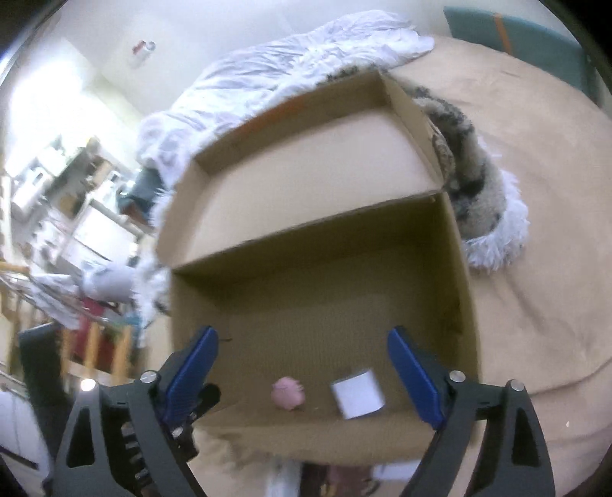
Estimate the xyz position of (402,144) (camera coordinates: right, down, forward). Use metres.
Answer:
(0.084, -0.104, 0.173)

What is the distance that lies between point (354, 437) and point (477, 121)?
0.555 meters

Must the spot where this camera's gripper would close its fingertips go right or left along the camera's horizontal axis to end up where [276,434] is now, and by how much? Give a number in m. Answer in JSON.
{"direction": "left", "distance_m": 0.029}

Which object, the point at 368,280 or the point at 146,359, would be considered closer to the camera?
the point at 368,280

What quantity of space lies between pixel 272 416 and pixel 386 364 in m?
0.141

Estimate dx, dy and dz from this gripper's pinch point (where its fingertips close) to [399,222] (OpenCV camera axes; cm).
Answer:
(7.5, -7.0, 4.8)

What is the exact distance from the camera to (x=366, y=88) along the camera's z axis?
21.3 centimetres

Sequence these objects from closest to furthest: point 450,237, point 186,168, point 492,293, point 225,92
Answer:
1. point 450,237
2. point 492,293
3. point 186,168
4. point 225,92

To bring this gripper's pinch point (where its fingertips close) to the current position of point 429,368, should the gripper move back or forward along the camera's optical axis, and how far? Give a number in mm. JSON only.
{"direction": "back", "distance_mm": 55}

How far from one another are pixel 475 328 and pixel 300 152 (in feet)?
0.752

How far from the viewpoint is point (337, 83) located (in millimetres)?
216

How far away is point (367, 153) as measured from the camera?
0.185 m

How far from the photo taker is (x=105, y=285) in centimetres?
134.1

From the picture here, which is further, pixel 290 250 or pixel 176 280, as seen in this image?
pixel 176 280

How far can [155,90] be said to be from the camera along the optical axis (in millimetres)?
1042

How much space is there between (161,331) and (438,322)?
1.492 m

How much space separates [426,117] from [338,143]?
101 mm

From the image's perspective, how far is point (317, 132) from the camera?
0.248 m

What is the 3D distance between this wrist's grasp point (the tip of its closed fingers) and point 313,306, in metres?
0.141

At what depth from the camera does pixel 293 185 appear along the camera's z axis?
0.207m

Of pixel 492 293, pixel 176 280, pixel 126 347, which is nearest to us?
pixel 492 293

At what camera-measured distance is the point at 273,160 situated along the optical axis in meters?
0.253

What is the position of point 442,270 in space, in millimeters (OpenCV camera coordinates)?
(129, 5, 195)

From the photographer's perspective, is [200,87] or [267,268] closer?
[267,268]

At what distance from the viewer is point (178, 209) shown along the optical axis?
0.273m

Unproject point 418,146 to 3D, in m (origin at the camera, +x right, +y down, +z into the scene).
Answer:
(0.093, -0.097, 0.160)

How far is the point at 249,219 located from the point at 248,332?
16.2 centimetres
